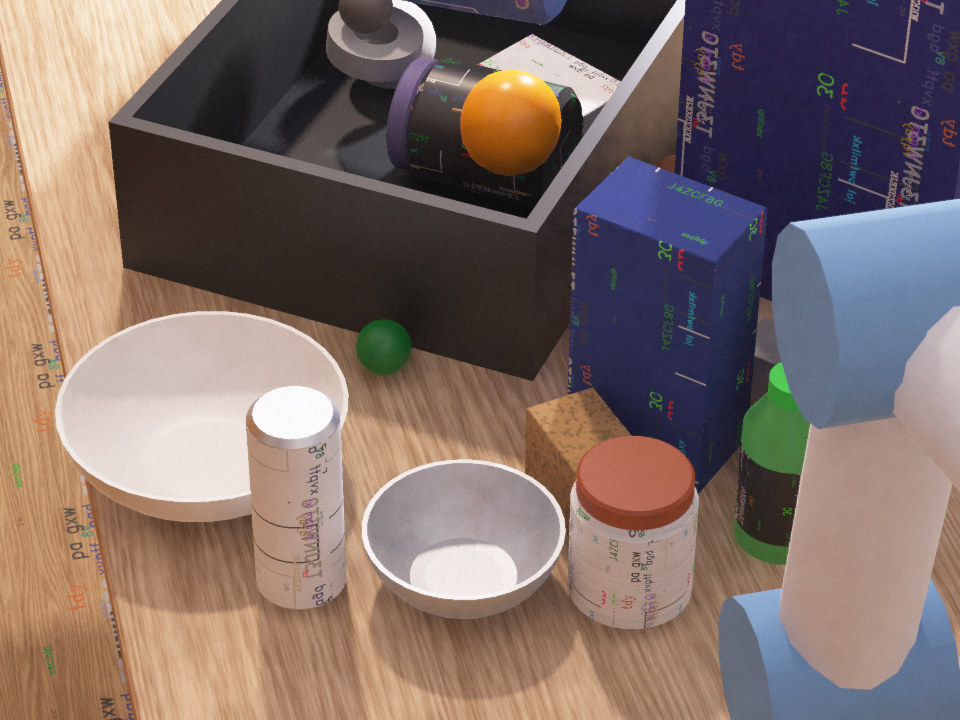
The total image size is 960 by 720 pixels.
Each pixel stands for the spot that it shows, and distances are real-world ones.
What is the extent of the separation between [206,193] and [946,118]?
0.48 m

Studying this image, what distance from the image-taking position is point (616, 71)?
6.643ft

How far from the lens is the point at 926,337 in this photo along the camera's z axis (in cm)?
112.7

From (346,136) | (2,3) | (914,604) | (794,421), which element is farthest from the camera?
(2,3)

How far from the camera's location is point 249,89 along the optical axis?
193.7cm

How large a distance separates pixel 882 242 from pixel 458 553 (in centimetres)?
54.7

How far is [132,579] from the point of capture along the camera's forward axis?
1.61 metres

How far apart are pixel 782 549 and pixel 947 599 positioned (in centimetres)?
10.1

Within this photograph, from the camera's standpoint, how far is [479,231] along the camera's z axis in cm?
169.6

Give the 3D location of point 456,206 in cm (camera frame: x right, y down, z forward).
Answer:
(-1.5, -9.6, 169.9)

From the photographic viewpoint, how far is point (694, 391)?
162.3 cm

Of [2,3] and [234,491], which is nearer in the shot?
[234,491]

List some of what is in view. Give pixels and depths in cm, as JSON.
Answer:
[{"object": "ball", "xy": [383, 347], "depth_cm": 173.5}, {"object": "bowl", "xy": [463, 537], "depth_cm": 163.6}]

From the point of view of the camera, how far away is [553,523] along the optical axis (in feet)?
5.26

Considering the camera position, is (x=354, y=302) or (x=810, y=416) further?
(x=354, y=302)

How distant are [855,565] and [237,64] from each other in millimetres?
804

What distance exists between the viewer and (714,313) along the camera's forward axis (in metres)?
1.58

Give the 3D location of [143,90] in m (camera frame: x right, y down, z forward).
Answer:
(-0.222, -0.178, 1.796)
